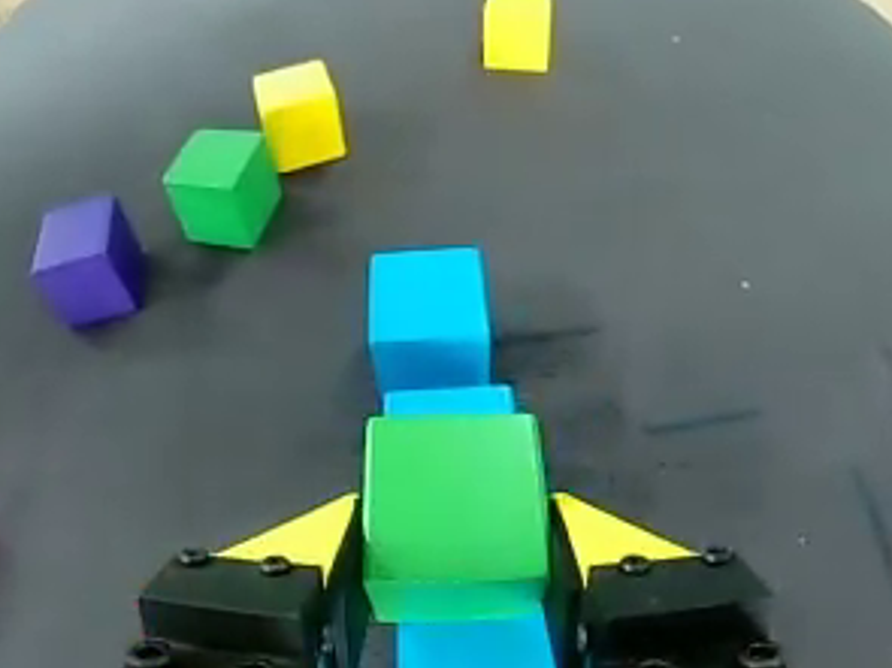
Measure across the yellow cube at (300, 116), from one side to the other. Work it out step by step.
Physical size: about 3.0 cm
Edges: (261, 126), (338, 107)
Apparent size = sqrt((338 - 261)^2 + (126 - 107)^2) = 79 px
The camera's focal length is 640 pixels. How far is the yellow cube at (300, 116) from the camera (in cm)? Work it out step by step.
Distance from the camera = focal length * physical size / apparent size = 640 * 3.0 / 79 = 24.3 cm
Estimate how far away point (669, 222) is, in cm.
22.4
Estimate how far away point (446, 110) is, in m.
0.272
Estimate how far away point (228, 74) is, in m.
0.301
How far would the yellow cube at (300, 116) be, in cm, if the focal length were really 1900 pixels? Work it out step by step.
Distance from the camera = focal length * physical size / apparent size = 1900 * 3.0 / 79 = 72.2 cm
